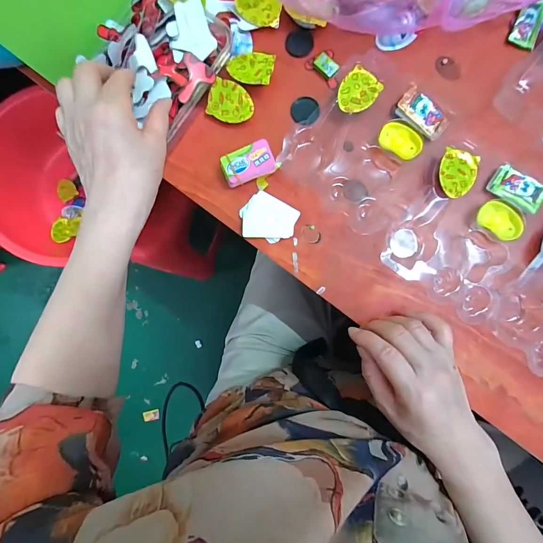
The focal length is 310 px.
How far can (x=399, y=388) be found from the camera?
26.9 centimetres

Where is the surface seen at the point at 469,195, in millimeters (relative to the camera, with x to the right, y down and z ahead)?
(221, -85, 350)

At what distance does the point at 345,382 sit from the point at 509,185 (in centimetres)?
28.9

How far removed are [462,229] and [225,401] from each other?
34.2 centimetres

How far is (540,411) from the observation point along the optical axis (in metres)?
0.336

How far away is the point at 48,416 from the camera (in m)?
0.243

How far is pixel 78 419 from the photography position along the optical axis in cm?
24.8

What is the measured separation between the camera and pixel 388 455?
26.7cm

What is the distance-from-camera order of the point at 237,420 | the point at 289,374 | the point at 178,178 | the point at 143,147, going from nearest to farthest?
the point at 143,147
the point at 237,420
the point at 178,178
the point at 289,374

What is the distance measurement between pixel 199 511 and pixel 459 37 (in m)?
0.503

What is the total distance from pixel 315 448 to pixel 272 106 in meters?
0.347

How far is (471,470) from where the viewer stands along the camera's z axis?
0.273 metres

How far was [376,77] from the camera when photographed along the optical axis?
341 mm

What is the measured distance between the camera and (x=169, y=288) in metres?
1.064

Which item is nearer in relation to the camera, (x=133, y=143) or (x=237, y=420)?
(x=133, y=143)

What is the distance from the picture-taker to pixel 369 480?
0.229 meters

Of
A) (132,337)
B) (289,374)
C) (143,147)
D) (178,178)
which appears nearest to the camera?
(143,147)

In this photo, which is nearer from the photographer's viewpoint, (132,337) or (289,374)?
(289,374)

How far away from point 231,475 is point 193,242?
621 mm

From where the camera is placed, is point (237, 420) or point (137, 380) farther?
point (137, 380)

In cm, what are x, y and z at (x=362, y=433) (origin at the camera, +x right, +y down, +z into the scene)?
(8.7, 15.5, 30.1)

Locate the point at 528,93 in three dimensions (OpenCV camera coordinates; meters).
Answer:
(0.280, -0.194, 0.341)

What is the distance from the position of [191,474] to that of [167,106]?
0.321 m
